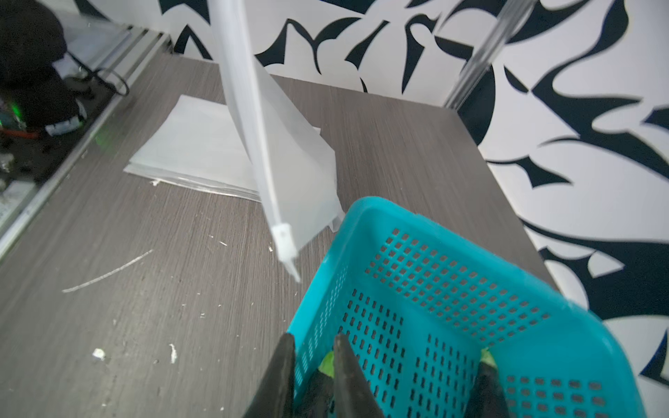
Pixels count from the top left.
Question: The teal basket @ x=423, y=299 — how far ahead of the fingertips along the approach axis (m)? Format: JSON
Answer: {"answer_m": 0.142}

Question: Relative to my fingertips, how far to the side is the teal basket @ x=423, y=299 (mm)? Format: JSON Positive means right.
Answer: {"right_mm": 118}

